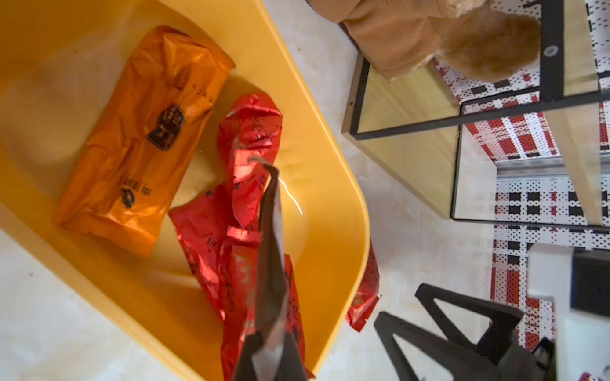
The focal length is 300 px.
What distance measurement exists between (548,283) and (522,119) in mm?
525

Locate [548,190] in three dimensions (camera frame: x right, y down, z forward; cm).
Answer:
(53.7, -0.3, 74.3)

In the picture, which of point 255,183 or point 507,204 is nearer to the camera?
point 255,183

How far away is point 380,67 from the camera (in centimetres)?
33.2

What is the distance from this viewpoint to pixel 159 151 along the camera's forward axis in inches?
6.68

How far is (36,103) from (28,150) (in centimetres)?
2.5

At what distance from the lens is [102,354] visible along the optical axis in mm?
163

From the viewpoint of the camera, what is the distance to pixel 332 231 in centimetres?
26.1

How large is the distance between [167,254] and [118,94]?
0.10 m

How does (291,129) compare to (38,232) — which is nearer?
(38,232)

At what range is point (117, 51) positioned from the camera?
0.17 meters

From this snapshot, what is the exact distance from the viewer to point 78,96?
0.15 metres

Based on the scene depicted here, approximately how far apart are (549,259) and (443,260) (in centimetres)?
32.5

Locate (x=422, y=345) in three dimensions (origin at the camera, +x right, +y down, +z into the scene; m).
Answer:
(0.081, 0.103, 0.228)

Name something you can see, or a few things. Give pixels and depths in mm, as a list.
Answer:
- box (23, 57): 127 mm
- thin bag (244, 272): 178 mm
- orange bag (142, 135): 167 mm

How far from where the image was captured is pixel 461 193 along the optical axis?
0.59 m

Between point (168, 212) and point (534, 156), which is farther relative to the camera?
point (534, 156)

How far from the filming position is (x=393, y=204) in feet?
1.35
